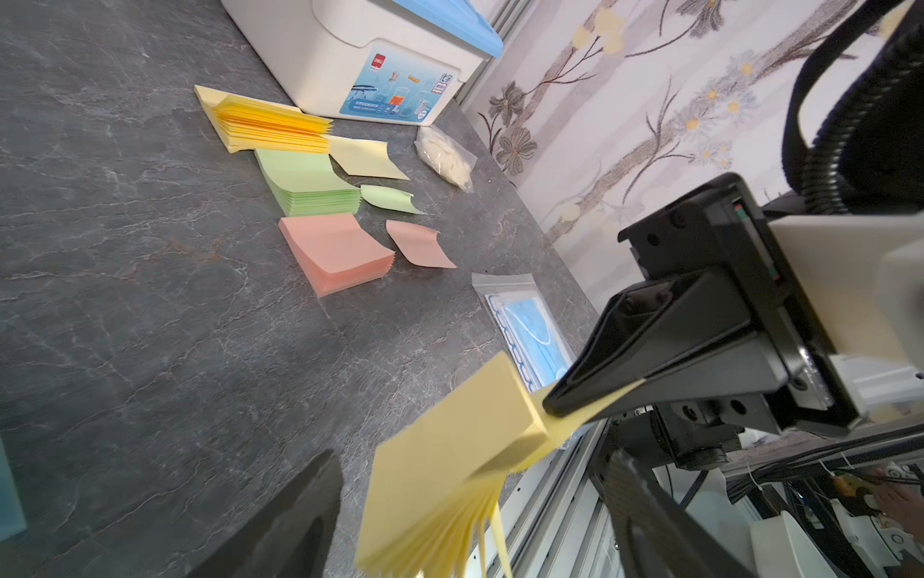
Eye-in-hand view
Where does the thin yellow paper located at (361, 155) sit laterally compared with the fingertips? A rough figure will do.
Answer: left by 14 centimetres
Looking down the gripper's axis, how far ahead of the tips is the thin yellow paper located at (361, 155)? A rough figure will do.
Answer: 40 centimetres
Should the arm shift up or down, in the image from its camera, to be aimed at the thin yellow paper located at (361, 155)?
Answer: up
